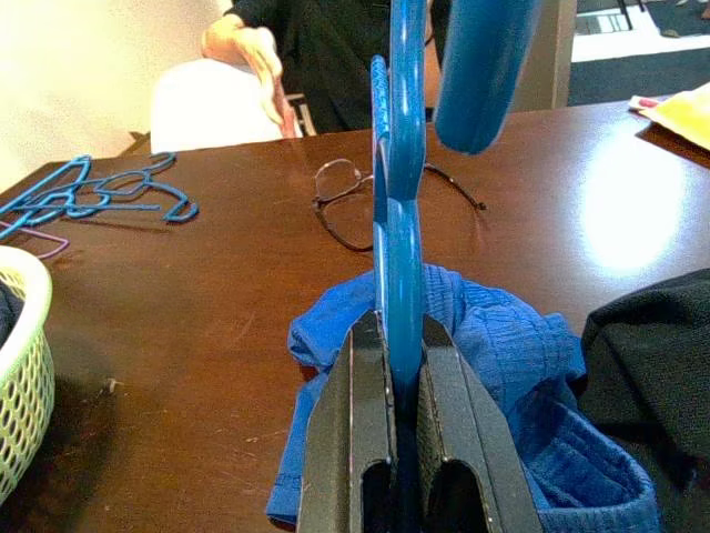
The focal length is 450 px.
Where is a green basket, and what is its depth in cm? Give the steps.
Pixel: (38, 372)
Edges: (27, 252), (27, 466)
Span in pixels = 466 - 252 = 214 px
Physical span: about 15.5 cm
Depth = focal length * physical span / span in pixels = 450 * 15.5 / 214 = 32.6 cm
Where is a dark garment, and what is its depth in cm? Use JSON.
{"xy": [328, 39], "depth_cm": 90.9}
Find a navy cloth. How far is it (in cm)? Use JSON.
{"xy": [588, 485], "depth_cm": 17.9}
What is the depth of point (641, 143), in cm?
44.4
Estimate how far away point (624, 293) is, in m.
0.311
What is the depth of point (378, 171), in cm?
12.9
